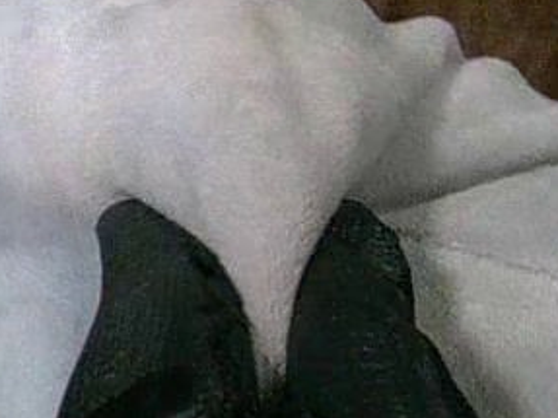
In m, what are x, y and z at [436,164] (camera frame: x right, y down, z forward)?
(0.022, -0.007, 0.118)

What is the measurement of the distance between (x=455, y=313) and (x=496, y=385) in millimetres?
10

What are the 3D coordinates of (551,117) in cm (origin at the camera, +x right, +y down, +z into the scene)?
(4.6, -1.6, 14.2)

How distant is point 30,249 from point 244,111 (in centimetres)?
4.7

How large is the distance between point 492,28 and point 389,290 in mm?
384

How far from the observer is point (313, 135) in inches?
3.21

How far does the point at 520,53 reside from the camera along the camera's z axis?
427mm

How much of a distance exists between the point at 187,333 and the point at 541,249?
6.3 cm

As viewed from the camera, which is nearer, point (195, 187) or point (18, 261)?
point (195, 187)

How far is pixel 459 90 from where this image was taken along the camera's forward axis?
13.7 cm

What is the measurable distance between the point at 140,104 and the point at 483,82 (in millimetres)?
75

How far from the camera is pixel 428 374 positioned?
0.219 ft

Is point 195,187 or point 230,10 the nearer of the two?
point 195,187

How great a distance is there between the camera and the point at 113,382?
0.208 feet

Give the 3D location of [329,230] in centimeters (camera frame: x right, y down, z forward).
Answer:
(0.5, 0.2, 7.7)

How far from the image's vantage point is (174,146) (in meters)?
0.082

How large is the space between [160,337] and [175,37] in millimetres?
43

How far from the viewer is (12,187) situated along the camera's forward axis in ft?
0.368

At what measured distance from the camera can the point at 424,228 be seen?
0.380ft

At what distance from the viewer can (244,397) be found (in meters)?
0.064
